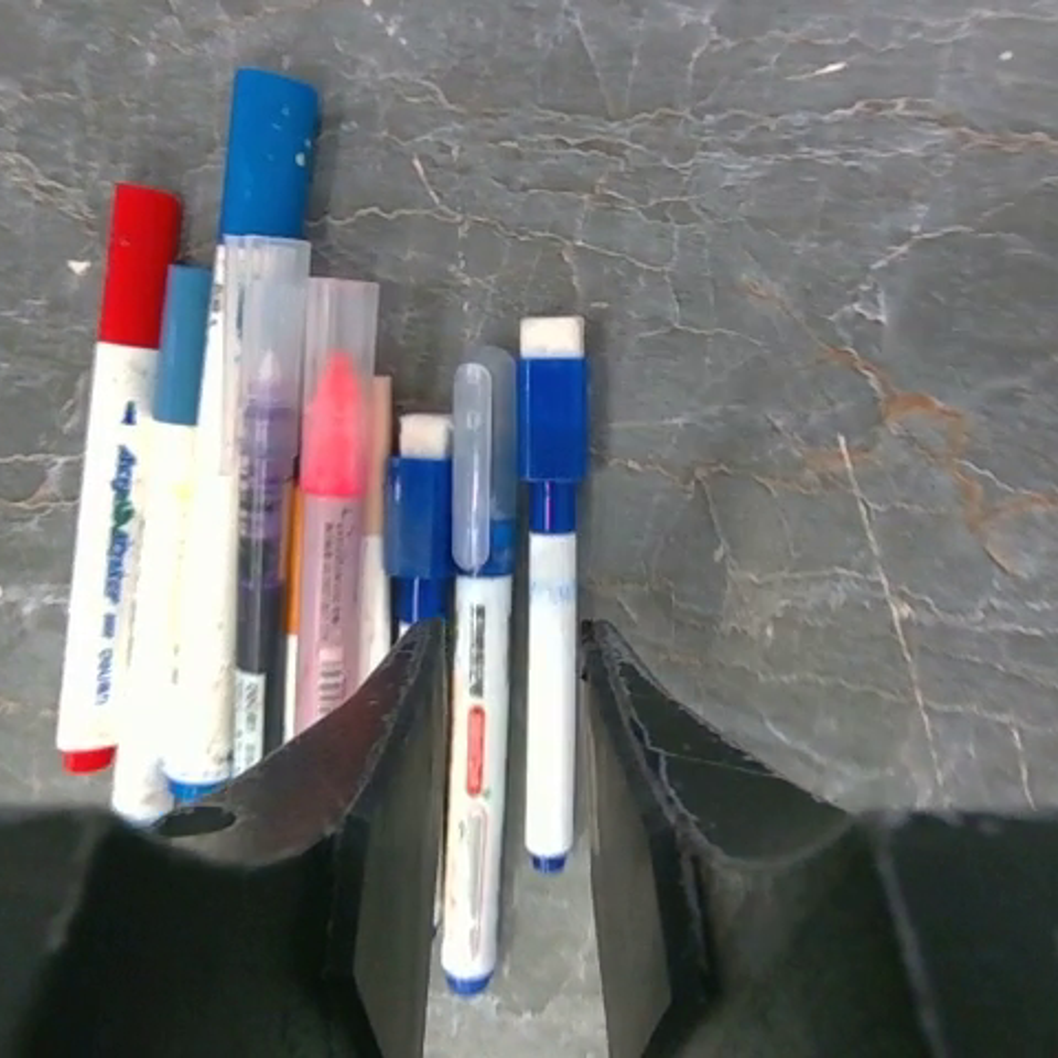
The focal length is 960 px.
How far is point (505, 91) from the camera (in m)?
0.177
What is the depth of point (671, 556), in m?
0.188
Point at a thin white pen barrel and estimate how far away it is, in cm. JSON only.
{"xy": [552, 549], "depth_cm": 18.2}
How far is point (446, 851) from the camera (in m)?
0.198
